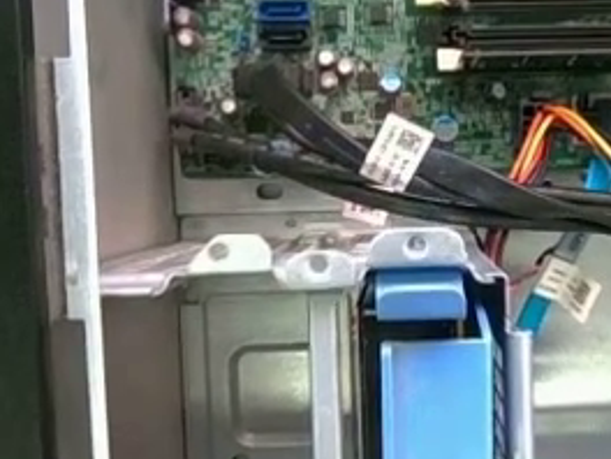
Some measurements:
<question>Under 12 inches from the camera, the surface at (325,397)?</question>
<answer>Yes.</answer>
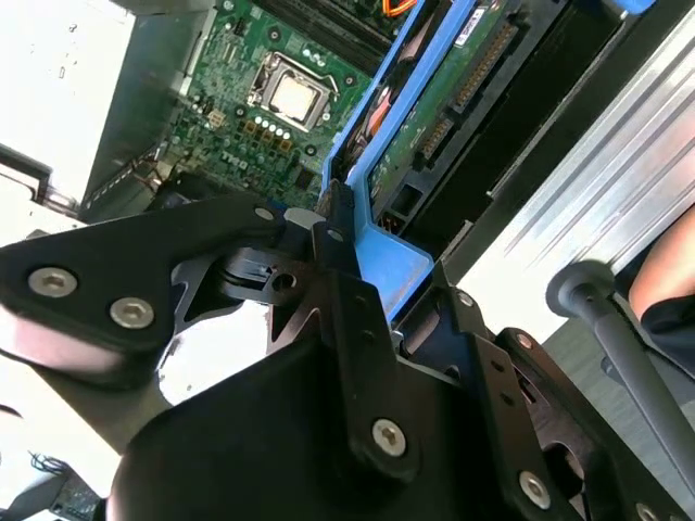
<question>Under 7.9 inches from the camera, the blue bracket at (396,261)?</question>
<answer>Yes.</answer>
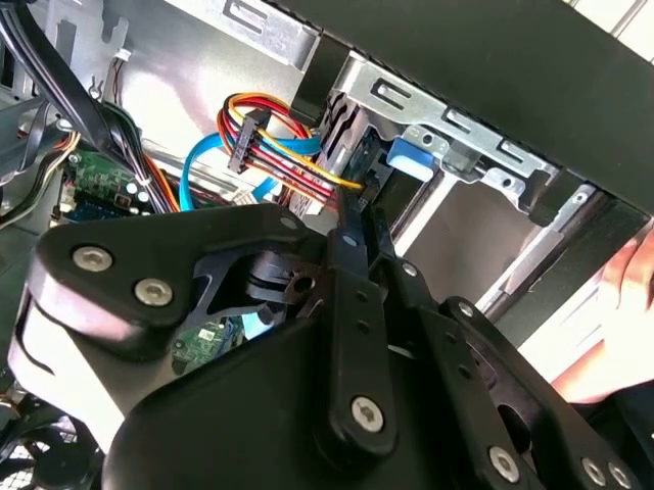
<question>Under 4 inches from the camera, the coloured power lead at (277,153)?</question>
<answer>No.</answer>
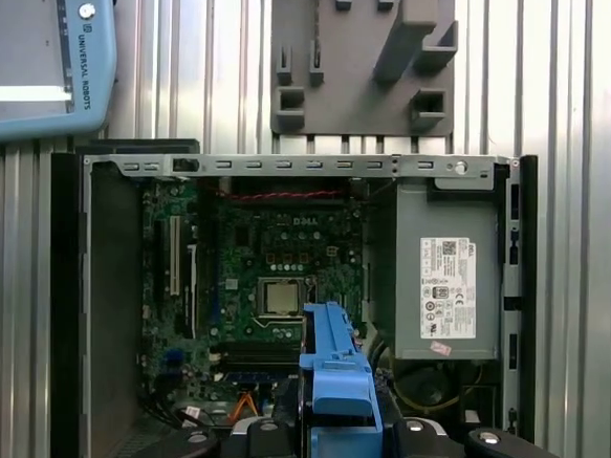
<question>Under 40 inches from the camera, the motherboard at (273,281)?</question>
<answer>Yes.</answer>
